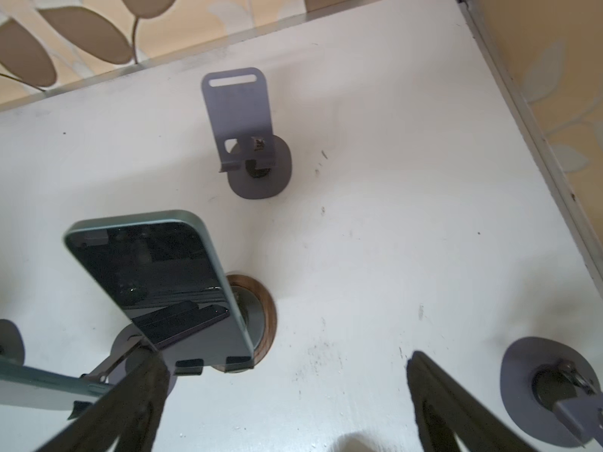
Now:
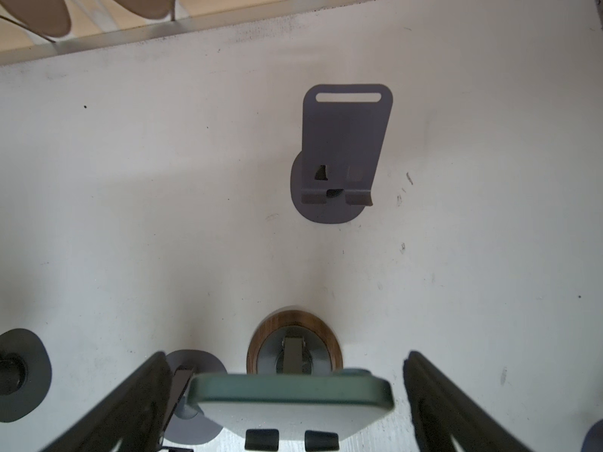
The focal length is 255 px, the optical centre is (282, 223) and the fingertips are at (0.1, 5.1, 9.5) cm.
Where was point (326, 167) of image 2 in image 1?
[238, 142]
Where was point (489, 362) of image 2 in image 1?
[407, 301]
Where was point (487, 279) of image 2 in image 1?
[398, 228]
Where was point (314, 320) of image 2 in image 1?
[249, 280]
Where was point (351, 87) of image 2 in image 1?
[232, 72]
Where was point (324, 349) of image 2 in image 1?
[258, 304]
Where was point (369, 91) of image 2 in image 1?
[246, 73]
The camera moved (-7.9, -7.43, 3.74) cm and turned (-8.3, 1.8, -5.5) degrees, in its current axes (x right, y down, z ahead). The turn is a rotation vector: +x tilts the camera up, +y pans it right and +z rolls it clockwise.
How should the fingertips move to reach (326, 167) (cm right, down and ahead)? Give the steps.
Match in image 1: (238, 142)
Lens distortion: small
Without the rotation = (238, 142) rotated by (8.3, -1.8, 5.5) degrees = (237, 94)
Parallax in x = 237 - 326 = -89 px
Pixels from centre = 237 - 282 = -45 px
Depth = (focal length * move right - pixels from centre * move ahead) / parallax = (255 * (-7.9) - (-45) * 3.74) / (-89) = (-2014.5 - (-168.3)) / (-89) = -1846.2 / (-89) = 20.7 cm
Right of the camera ≈ 3.6 cm
Down from the camera ≈ -4.3 cm
From the fingertips = (right, down, depth) - fingertips = (3.6, -4.3, 20.7) - (0.1, 5.1, 9.5) = (3.5, -9.4, 11.2) cm
Would closing now pinch that exact spot? no
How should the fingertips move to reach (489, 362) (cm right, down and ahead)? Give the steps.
Match in image 1: (407, 301)
Lens distortion: small
Without the rotation = (407, 301) rotated by (8.3, -1.8, 5.5) degrees = (387, 272)
Parallax in x = 387 - 489 = -102 px
Pixels from centre = 387 - 282 = 105 px
Depth = (focal length * move right - pixels from centre * move ahead) / parallax = (255 * (-7.9) - 105 * 3.74) / (-102) = (-2014.5 - 392.7) / (-102) = -2407.2 / (-102) = 23.6 cm
Right of the camera ≈ 19.2 cm
Down from the camera ≈ 12.0 cm
From the fingertips = (right, down, depth) - fingertips = (19.2, 12.0, 23.6) - (0.1, 5.1, 9.5) = (19.1, 6.9, 14.1) cm
Would closing now pinch that exact spot? no
